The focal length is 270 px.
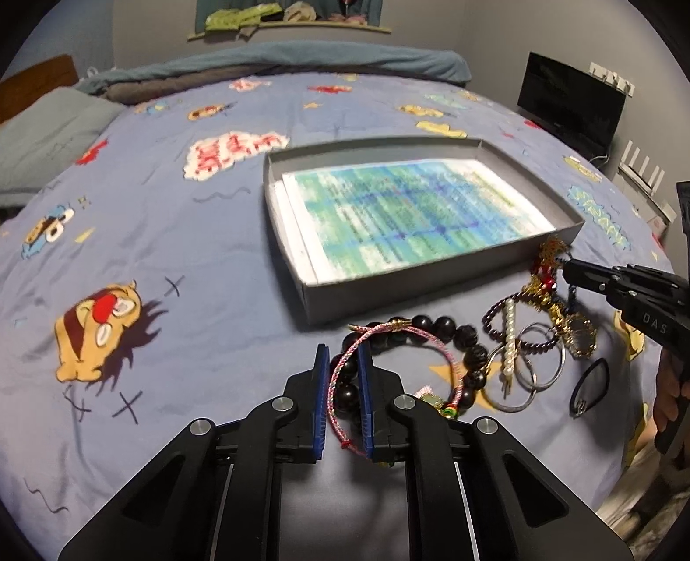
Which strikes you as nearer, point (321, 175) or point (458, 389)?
point (458, 389)

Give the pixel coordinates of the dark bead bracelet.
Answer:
(459, 338)

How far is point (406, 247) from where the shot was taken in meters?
0.204

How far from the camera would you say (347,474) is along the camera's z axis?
0.340 feet

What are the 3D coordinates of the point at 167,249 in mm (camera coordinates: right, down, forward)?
(-152, -27, 194)

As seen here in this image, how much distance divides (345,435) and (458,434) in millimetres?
66

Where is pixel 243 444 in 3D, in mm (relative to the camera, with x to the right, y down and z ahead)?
(-26, 42, 57)

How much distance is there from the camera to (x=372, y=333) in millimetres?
142

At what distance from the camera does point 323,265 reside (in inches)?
7.35

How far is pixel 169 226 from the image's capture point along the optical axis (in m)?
0.213

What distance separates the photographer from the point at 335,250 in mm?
198

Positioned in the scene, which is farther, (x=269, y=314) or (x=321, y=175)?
(x=321, y=175)

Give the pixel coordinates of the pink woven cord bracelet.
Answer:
(332, 391)

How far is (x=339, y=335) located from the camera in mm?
153

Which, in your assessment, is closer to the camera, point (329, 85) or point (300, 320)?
point (300, 320)

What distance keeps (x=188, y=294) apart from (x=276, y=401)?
130mm

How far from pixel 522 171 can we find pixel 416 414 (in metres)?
0.331

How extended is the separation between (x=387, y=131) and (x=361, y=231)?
0.265 m

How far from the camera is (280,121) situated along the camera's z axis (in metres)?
0.402
